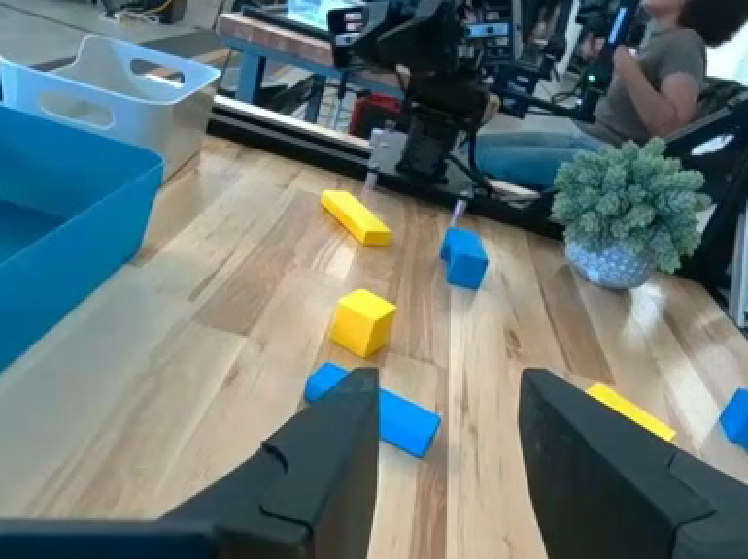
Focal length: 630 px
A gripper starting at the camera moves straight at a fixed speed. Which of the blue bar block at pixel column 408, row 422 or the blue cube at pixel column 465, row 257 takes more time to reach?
the blue cube

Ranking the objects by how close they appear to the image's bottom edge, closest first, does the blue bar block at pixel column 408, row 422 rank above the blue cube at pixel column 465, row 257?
yes

